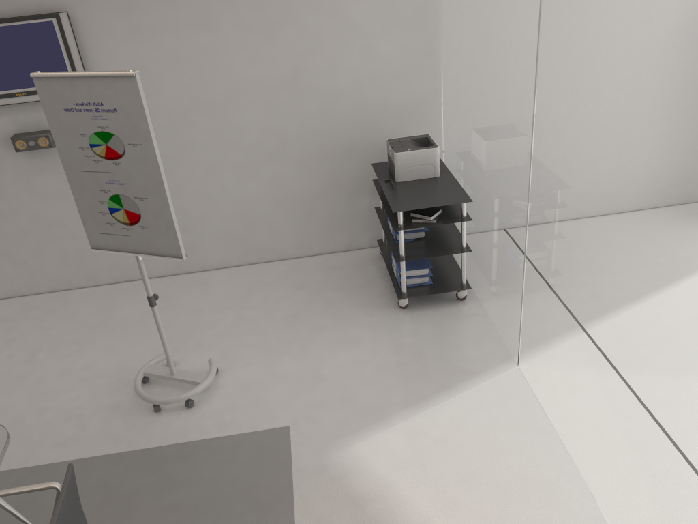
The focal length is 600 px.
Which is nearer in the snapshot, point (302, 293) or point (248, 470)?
point (248, 470)

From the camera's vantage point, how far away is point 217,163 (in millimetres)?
4990

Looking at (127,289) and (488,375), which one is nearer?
(488,375)

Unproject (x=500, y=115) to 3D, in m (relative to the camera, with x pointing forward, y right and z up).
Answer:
(3.63, 0.91, 0.88)

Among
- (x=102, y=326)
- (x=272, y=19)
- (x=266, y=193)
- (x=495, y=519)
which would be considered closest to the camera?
(x=495, y=519)

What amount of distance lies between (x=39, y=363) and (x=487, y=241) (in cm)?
339

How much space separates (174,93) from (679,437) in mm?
4052

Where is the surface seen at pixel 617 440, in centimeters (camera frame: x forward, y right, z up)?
(271, 120, -80)

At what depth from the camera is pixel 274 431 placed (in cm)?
365

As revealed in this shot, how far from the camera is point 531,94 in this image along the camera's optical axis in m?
3.13

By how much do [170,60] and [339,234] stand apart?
1.99 m

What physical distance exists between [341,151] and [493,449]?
8.98ft

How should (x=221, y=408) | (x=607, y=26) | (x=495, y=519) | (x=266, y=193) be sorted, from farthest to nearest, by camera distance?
(x=266, y=193) → (x=221, y=408) → (x=495, y=519) → (x=607, y=26)

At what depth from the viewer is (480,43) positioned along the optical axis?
3.80 m

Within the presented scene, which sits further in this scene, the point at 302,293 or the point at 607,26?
the point at 302,293

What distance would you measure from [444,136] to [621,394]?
2960 millimetres

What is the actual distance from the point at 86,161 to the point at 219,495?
1971 mm

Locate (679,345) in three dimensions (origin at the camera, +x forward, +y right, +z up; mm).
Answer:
(2139, 1168, -295)

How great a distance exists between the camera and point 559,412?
3.36 m

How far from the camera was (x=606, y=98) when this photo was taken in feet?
7.86

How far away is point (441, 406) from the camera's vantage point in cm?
371

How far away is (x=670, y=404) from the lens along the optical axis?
7.37 feet

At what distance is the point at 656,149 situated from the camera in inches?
83.0
